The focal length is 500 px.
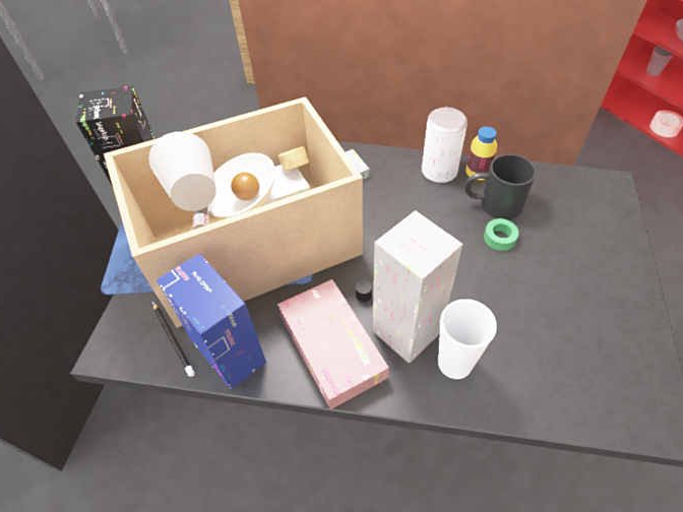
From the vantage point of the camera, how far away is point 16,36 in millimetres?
2155

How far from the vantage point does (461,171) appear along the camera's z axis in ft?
3.01

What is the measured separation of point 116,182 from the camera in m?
0.68

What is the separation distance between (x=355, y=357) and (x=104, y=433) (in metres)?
0.97

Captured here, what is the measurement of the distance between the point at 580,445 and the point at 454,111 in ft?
1.79

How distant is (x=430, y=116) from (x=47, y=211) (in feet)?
2.79

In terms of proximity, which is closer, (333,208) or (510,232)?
(333,208)

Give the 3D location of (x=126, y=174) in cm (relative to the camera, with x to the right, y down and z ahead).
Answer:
(-30.9, -11.8, 74.3)

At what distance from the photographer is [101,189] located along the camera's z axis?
188.0 centimetres

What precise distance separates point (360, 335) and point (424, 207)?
0.29 m

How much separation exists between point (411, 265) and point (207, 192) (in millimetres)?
304

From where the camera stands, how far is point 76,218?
1.22 metres

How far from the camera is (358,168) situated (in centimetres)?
89.9

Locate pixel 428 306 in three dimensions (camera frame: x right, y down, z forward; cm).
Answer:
(10.6, 6.1, 59.4)

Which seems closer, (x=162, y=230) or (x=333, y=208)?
(x=333, y=208)

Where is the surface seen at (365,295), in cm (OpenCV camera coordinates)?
(3.6, 5.8, 73.6)

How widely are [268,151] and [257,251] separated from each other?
20.9 centimetres

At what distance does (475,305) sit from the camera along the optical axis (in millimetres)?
615

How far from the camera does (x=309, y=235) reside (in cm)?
71.2

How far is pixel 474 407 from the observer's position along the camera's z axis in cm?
64.5
